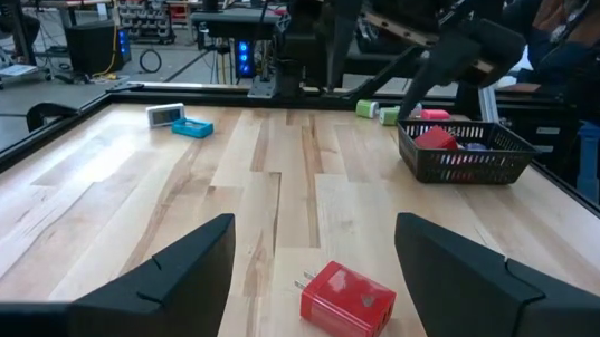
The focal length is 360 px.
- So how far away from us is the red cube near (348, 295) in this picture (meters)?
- 0.25 meters
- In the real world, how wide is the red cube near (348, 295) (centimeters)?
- 6 centimeters
